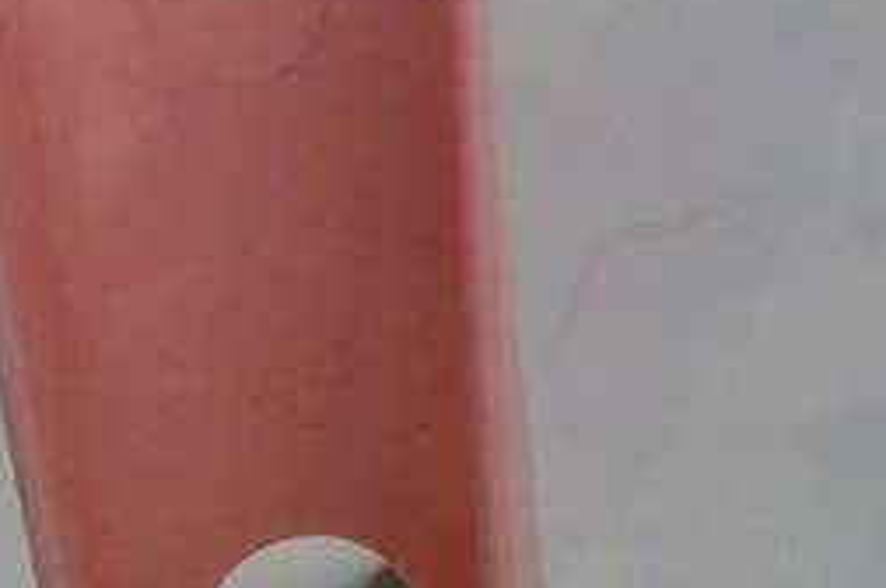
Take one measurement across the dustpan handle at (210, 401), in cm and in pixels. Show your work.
Actual size ≈ 2.6 cm
Opposite edges: (9, 421), (507, 373)
Apparent size = √((507 - 9)² + (421 - 373)²) = 500 px
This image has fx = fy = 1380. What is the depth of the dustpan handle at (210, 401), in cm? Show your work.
Distance = focal length · actual size / apparent size = 1380 · 2.6 / 500 = 7.2 cm
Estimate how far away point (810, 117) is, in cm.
61.6
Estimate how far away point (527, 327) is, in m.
0.529
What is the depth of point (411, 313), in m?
0.075
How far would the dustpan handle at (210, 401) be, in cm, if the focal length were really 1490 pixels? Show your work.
Distance = focal length · actual size / apparent size = 1490 · 2.6 / 500 = 7.7 cm
